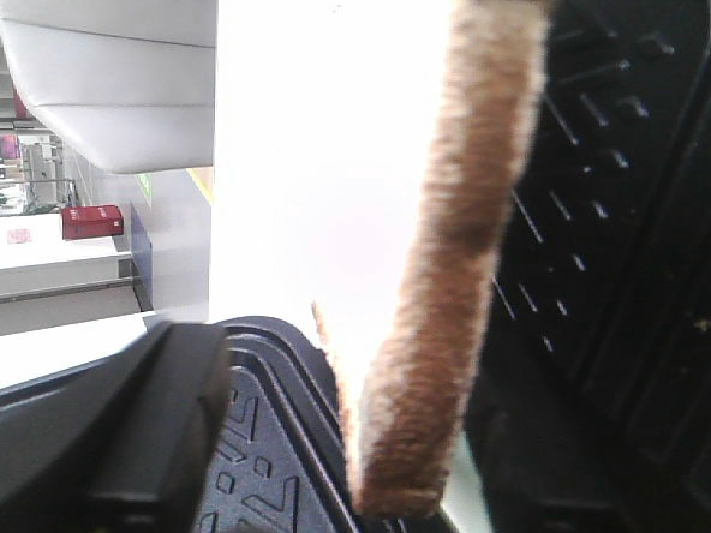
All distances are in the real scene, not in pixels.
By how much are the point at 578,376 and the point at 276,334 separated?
0.113 m

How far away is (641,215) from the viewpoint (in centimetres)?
11.9

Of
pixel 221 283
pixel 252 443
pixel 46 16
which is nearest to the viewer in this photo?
pixel 252 443

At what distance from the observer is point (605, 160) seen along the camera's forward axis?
4.91 inches

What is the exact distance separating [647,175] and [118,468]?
106mm

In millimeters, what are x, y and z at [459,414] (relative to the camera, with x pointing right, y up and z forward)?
(16, -23, 95)

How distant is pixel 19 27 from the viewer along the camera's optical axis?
3.345 ft

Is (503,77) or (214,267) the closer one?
(503,77)

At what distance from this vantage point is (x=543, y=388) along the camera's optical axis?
0.100 meters

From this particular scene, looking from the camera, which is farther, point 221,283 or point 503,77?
point 221,283

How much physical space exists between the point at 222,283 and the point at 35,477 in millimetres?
508

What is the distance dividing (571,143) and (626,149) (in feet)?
0.045

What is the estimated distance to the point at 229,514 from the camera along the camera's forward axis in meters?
0.179

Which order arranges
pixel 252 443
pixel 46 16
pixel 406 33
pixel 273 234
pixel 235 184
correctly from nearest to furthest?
pixel 406 33 < pixel 252 443 < pixel 273 234 < pixel 235 184 < pixel 46 16

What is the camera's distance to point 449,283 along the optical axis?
0.084m

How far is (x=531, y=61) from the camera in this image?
0.072 metres

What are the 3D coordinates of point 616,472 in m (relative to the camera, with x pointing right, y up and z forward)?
(0.035, -0.027, 0.081)

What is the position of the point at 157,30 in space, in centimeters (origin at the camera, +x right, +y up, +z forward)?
(-37.7, 45.0, 111.3)

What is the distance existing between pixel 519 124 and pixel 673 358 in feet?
0.232

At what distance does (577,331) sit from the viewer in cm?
13.8

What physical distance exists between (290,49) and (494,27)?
0.322 m

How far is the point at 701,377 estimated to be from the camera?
0.116m

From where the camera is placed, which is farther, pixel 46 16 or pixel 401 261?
pixel 46 16
